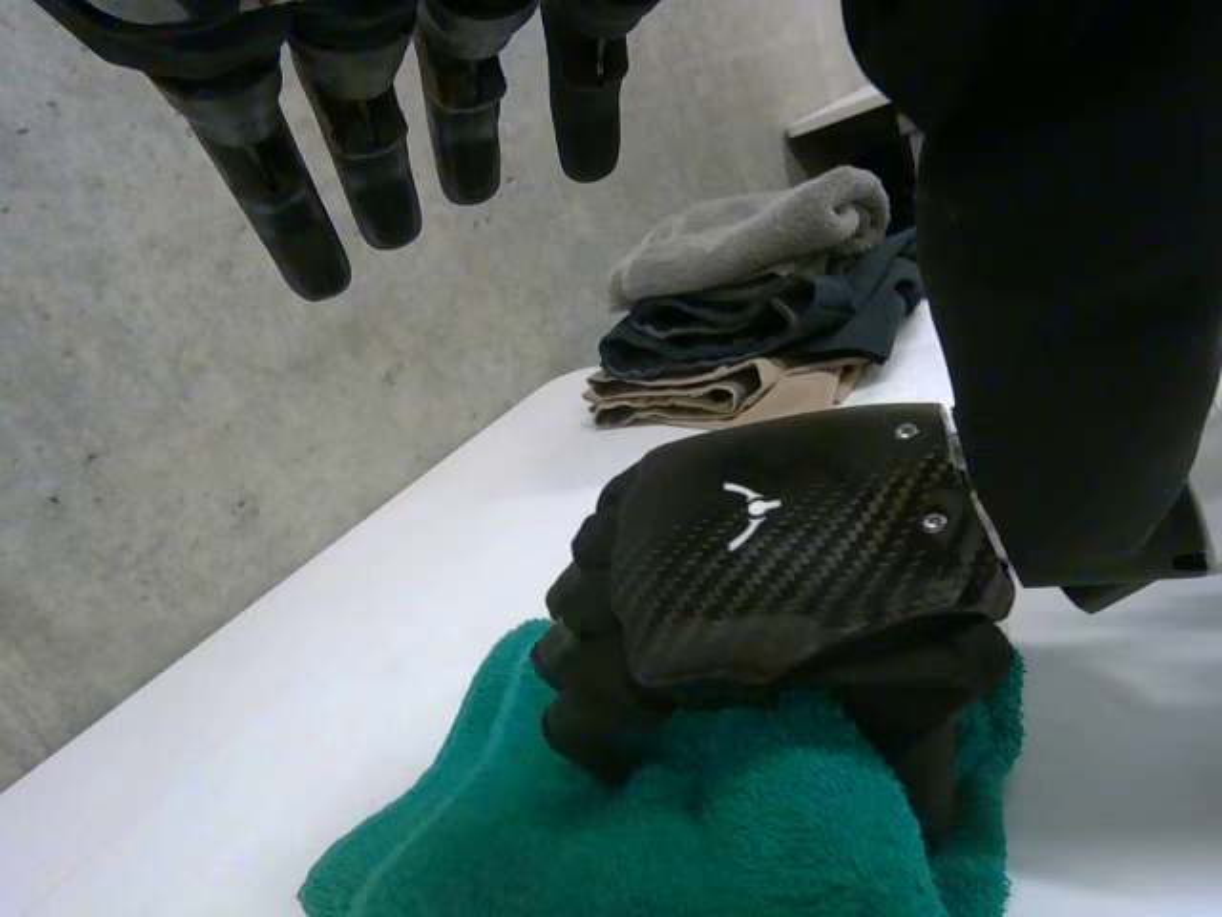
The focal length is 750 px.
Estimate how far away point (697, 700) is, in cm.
18.6
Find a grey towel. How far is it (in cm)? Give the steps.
Pixel: (718, 243)
Edge pixels: (616, 266), (887, 201)
Apparent span = sqrt((887 - 616)**2 + (266 - 201)**2) = 279 px
Physical span ~ 22.0 cm
Distance = focal length * physical span / apparent span = 750 * 22.0 / 279 = 59.1 cm
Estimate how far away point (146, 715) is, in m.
0.523
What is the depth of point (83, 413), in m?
0.554
